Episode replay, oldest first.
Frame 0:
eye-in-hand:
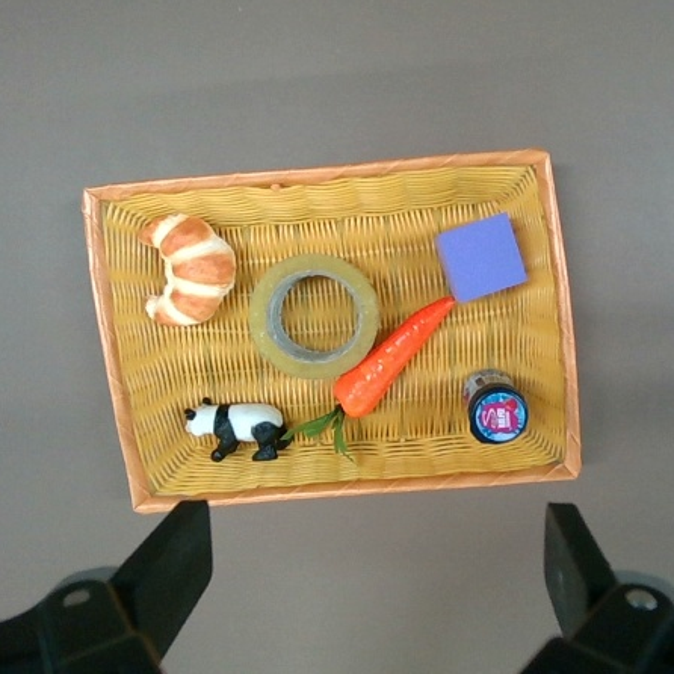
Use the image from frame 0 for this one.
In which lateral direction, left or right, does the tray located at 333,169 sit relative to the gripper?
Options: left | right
left
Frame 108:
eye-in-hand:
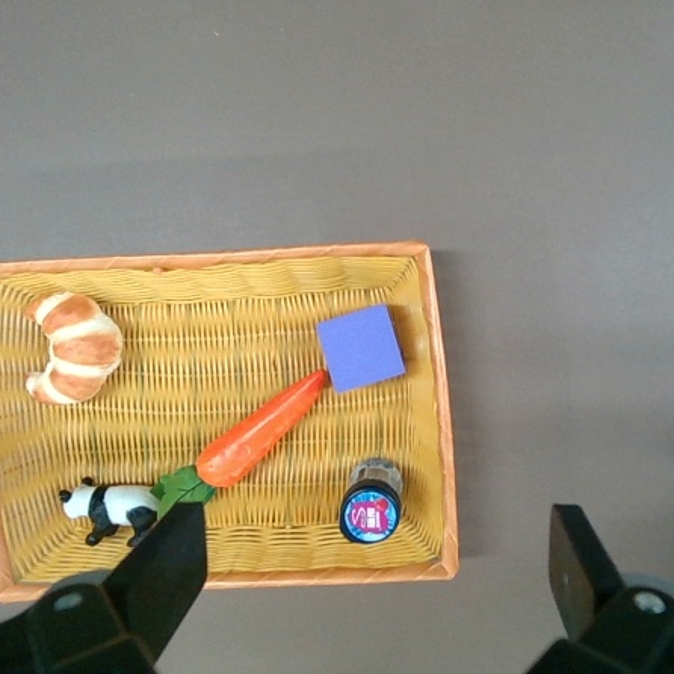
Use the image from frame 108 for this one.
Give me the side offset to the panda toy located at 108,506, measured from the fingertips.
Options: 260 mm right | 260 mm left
260 mm left
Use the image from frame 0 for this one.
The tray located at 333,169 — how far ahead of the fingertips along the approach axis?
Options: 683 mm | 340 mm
340 mm
